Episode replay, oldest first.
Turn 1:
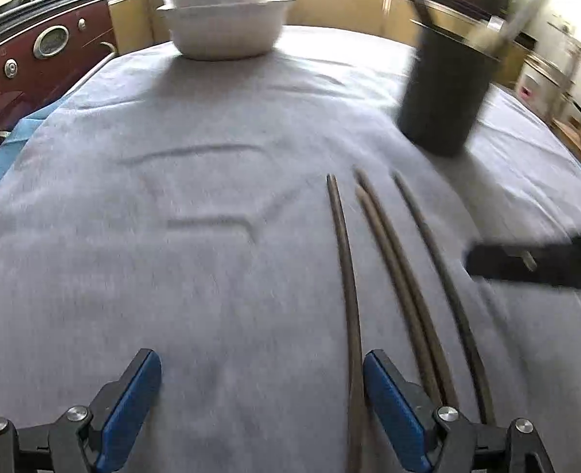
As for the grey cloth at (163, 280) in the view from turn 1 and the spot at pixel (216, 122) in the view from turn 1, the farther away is the spot at pixel (216, 122) in the view from turn 1.
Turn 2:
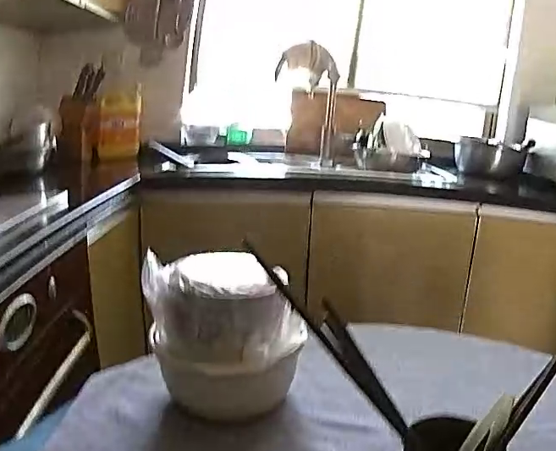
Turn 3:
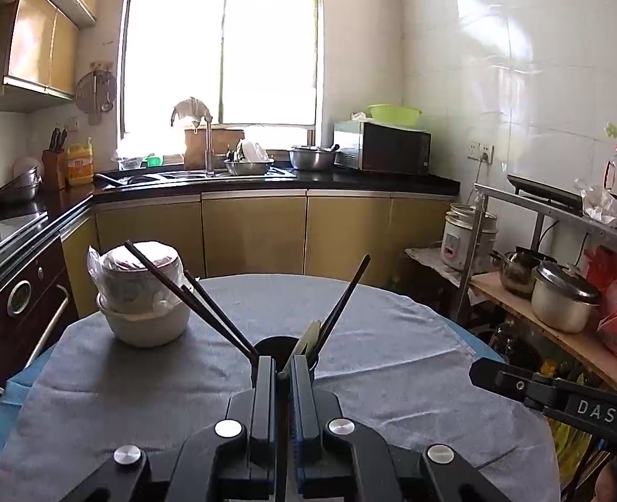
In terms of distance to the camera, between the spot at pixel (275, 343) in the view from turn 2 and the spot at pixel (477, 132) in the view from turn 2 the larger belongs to the spot at pixel (477, 132) in the view from turn 2.
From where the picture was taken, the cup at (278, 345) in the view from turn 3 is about 393 mm away.
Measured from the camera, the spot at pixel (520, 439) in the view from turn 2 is 504 mm away.
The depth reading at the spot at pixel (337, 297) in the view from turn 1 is 137 mm.
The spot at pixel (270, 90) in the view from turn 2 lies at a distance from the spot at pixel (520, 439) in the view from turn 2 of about 1551 mm.
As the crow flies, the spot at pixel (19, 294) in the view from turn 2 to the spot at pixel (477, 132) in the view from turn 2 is 1697 mm.
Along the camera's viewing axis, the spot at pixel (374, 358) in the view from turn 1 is 107 mm out.
